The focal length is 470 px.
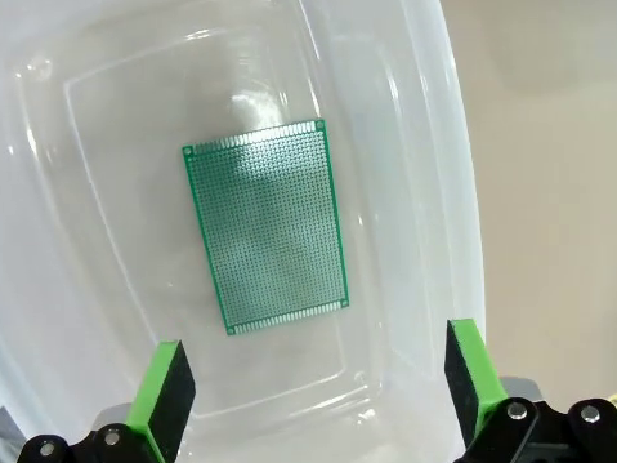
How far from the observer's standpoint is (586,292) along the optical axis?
0.36 metres

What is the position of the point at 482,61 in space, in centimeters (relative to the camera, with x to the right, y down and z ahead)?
(11.4, -10.8, 27.6)

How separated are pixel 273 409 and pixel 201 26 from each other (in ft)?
0.83

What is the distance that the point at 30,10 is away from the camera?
0.581 feet

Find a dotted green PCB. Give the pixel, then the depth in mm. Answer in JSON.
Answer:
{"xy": [265, 228], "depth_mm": 273}

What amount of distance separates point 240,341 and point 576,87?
0.992ft

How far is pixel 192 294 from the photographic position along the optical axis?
0.28 m

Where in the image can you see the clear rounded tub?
(433,74)

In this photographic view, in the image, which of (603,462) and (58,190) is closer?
(603,462)

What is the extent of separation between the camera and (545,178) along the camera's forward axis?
0.32 metres

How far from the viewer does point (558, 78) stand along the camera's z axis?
0.962 feet

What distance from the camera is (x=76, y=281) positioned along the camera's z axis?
25.5 cm

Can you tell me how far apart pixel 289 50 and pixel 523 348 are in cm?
30.2

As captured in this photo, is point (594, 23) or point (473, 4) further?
point (594, 23)

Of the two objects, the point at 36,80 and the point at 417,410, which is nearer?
the point at 36,80

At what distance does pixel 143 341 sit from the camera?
0.28 meters

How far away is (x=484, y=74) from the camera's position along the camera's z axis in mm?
279

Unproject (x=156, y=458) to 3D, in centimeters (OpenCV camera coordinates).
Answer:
(-3.6, 5.7, 10.2)

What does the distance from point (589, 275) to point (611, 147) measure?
0.364ft
